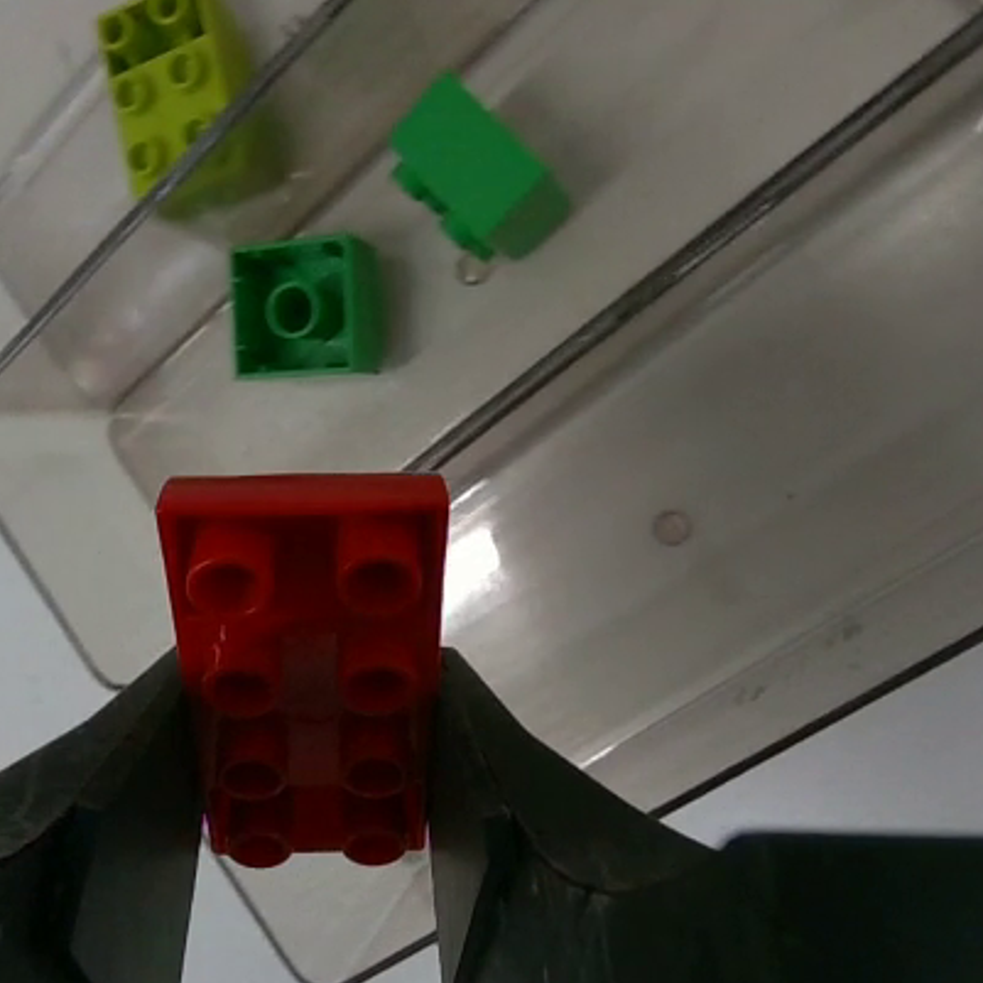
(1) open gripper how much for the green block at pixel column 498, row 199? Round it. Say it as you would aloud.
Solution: One inch
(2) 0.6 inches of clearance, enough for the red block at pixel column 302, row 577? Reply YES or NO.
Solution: NO
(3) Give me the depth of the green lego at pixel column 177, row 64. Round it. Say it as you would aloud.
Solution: Nine inches
